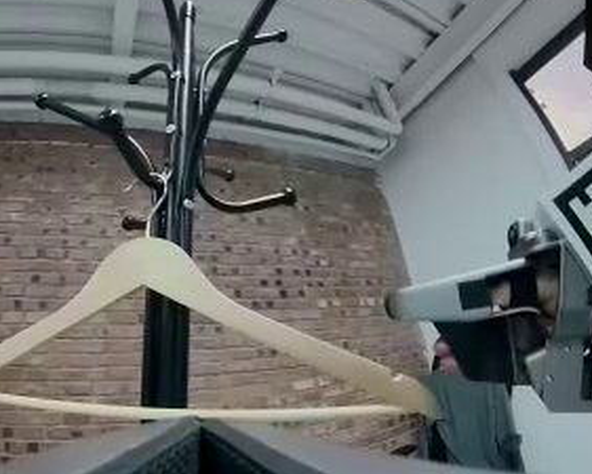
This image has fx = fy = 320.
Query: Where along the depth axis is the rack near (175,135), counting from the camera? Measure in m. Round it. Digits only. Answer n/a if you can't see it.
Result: 0.3
